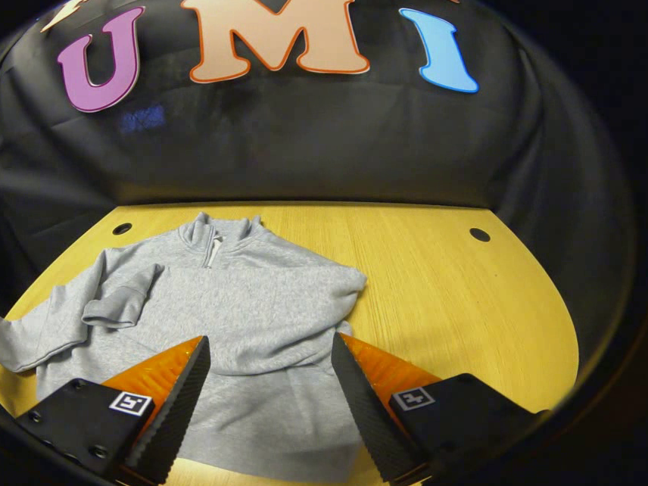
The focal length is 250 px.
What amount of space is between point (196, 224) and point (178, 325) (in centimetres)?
24.9

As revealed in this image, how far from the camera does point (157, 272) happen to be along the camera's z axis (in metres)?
0.330

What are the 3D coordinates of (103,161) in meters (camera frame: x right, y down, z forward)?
(-0.565, -0.253, 0.407)

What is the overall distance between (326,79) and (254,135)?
21.2 centimetres

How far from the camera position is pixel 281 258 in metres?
0.371

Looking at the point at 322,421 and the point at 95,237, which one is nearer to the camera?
the point at 322,421

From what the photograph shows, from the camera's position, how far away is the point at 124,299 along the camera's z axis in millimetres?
247

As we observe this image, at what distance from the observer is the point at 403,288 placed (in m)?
0.363

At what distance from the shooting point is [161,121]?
0.394 m

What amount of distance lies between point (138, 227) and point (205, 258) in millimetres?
262

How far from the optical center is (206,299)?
0.303 meters

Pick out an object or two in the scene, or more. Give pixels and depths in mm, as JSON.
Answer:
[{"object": "garment", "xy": [240, 319], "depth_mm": 273}, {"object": "yellow wooden table", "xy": [452, 303], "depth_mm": 334}]

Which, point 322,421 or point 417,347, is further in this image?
point 417,347

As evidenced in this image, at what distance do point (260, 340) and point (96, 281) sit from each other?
31.3cm

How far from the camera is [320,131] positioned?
1.546ft

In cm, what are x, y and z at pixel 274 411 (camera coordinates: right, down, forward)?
(-3.7, 19.3, 18.6)

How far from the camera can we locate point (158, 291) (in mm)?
301

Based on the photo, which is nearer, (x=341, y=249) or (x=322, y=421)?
(x=322, y=421)
